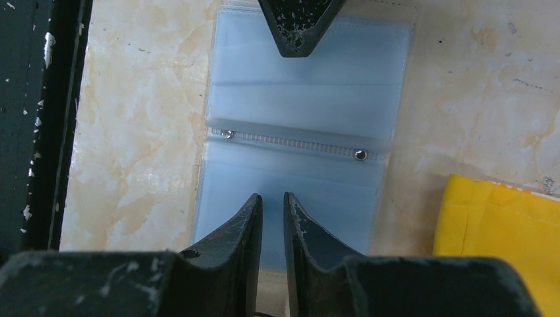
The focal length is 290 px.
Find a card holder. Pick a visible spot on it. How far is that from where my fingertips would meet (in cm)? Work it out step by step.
Where the fingertips would meet: pixel (272, 200), depth ≈ 14.9 cm
Card holder: pixel (300, 110), depth ≈ 15.0 cm
Ahead = object depth − fingertip depth = 15.0 − 14.9 = 0.1 cm
Right of the fingertips ≈ 1.4 cm
Down from the fingertips ≈ -4.7 cm
Total distance = √(ahead² + right² + down²) = √(0.1² + 1.4² + (-4.7)²) = 4.9 cm
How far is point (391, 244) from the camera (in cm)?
16.2
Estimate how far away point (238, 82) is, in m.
0.151
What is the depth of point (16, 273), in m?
0.032
